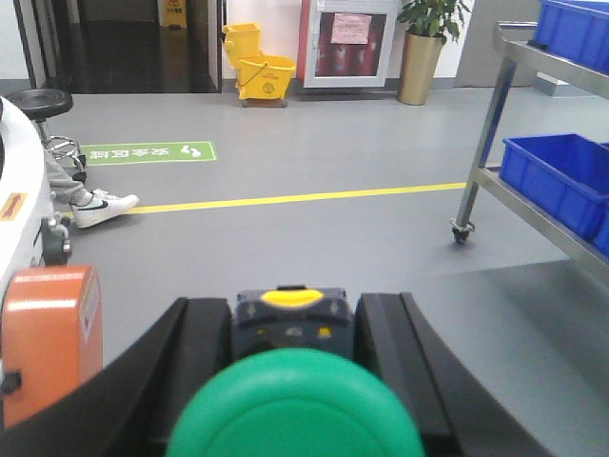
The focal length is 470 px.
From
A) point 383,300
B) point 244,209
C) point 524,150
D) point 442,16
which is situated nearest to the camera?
point 383,300

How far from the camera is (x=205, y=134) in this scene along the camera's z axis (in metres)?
2.974

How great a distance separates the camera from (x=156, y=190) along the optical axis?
7.615ft

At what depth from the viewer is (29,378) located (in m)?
0.537

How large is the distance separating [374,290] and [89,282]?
1.335m

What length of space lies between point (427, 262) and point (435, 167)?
989mm

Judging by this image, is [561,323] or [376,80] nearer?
[561,323]

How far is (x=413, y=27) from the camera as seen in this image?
11.670 feet

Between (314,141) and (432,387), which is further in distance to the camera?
(314,141)

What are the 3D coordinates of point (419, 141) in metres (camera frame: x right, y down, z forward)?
(0.837, -0.456, 3.141)

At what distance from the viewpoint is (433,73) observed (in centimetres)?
377.0

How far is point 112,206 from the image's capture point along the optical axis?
2.014 meters

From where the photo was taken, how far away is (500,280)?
191.4 centimetres

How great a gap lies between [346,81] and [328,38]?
0.381m

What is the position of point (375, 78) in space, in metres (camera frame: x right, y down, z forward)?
(0.658, -1.056, 3.788)

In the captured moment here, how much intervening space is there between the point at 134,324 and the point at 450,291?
1.164 metres

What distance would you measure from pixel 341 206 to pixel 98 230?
1116mm

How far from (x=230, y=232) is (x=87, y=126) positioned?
4.910 ft

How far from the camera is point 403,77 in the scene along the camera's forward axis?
3806mm

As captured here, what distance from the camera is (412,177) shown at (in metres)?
2.653

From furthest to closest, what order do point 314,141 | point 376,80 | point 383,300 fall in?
point 376,80 → point 314,141 → point 383,300

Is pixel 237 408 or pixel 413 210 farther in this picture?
pixel 413 210

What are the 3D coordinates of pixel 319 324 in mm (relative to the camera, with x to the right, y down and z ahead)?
(6, 26, 108)
